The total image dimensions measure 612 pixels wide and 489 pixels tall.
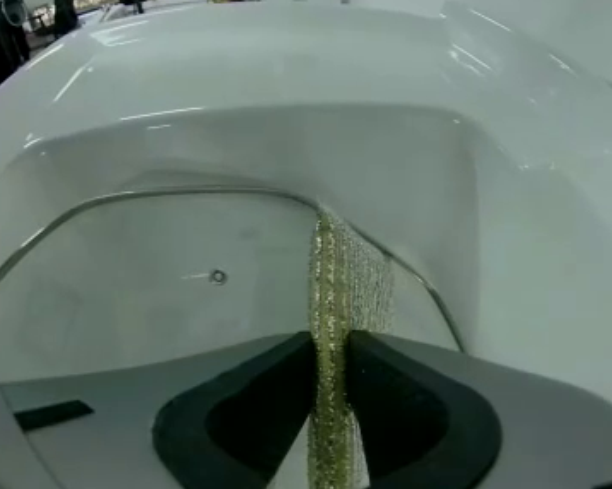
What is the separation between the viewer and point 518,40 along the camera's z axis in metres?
0.165

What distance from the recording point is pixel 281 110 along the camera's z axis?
144 millimetres

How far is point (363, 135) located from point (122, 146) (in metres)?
0.154

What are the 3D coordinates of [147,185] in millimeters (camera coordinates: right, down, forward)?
(-99, -34, 147)

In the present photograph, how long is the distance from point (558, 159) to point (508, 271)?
83mm

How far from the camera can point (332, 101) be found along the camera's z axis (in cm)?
14.8

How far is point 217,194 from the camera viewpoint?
0.158 metres

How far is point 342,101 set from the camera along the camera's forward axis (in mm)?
149

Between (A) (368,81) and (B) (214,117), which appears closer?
(B) (214,117)

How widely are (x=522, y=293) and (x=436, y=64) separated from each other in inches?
8.77

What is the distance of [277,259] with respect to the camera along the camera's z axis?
0.169m

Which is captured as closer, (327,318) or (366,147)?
(327,318)

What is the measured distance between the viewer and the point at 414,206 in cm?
18.2

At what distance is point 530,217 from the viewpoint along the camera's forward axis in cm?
12.4

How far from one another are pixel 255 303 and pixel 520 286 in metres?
0.169

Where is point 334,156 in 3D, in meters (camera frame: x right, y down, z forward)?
(0.018, -0.057, 0.161)

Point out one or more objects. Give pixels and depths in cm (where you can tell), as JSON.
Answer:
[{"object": "glass lid", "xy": [142, 276]}, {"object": "gold-green scrub cloth", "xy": [342, 282], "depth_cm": 11.2}]

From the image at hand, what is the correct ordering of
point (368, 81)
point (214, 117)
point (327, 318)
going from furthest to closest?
1. point (368, 81)
2. point (214, 117)
3. point (327, 318)
